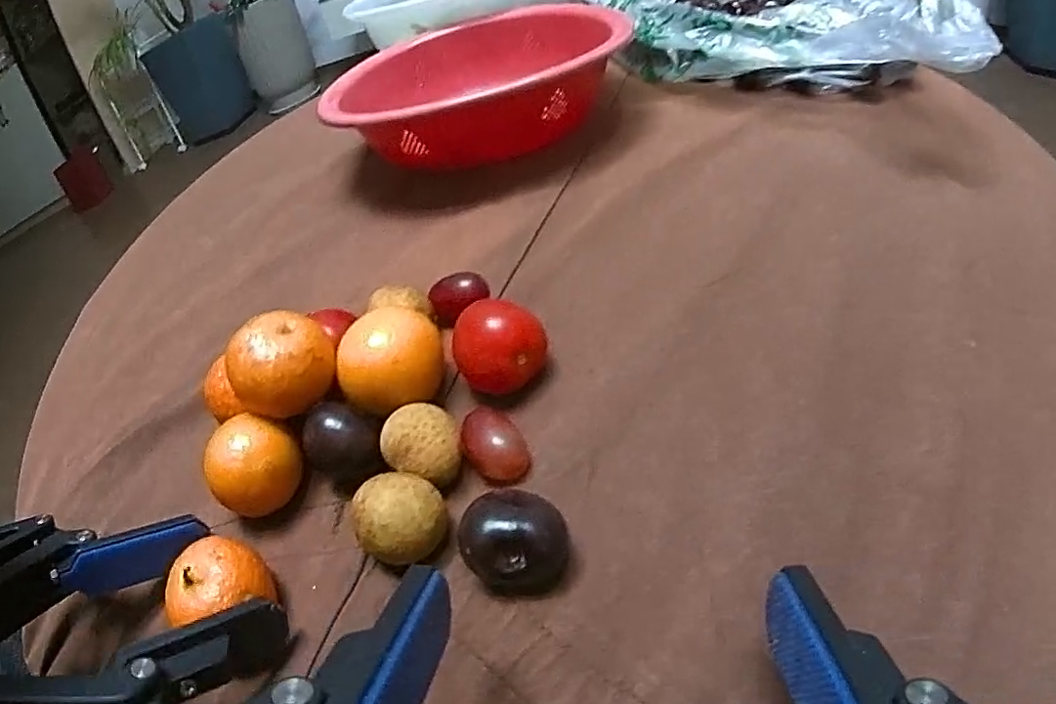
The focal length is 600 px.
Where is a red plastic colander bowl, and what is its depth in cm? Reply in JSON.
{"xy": [446, 120], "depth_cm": 26.0}
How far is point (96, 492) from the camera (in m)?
0.21
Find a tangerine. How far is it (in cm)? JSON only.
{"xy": [393, 350], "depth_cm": 18.4}
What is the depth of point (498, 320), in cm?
18.9
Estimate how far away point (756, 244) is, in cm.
23.7
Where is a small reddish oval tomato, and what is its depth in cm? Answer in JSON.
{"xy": [501, 341], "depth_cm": 18.8}
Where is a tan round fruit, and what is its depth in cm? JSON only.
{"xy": [398, 513], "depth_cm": 15.6}
